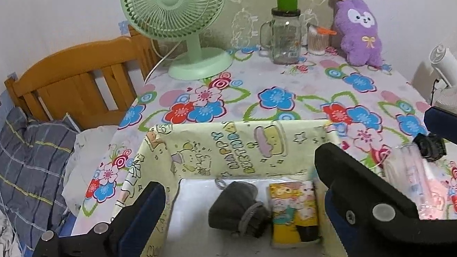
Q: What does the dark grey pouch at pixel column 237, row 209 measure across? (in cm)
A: 5.9 centimetres
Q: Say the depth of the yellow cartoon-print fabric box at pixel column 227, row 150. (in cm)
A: 23.0 centimetres.
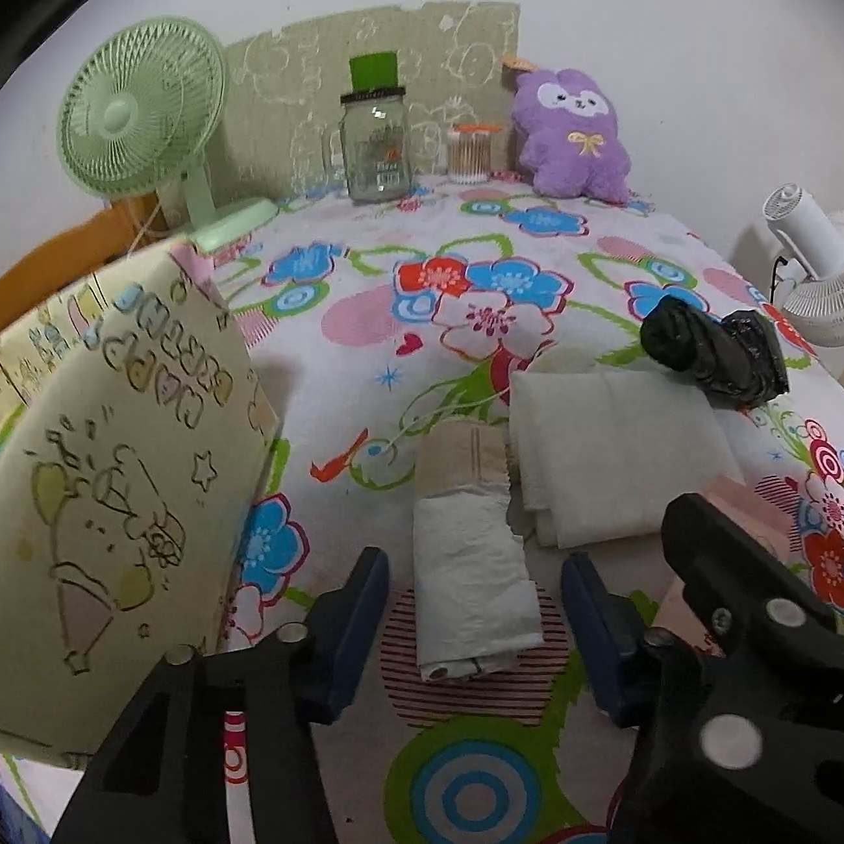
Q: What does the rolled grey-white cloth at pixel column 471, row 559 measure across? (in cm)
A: 3.4 centimetres
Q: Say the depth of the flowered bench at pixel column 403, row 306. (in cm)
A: 22.8 centimetres.
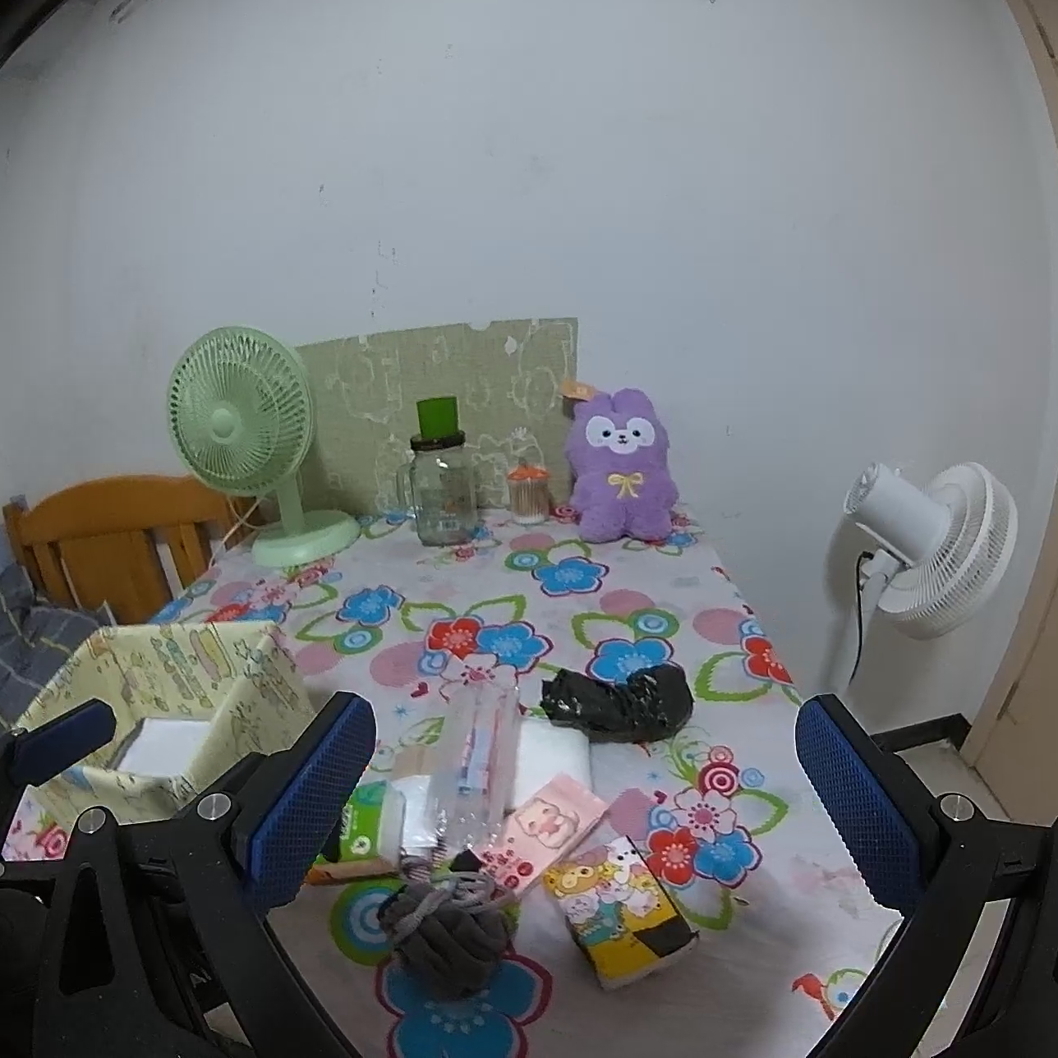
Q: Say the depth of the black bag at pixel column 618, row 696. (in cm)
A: 32.3 centimetres.
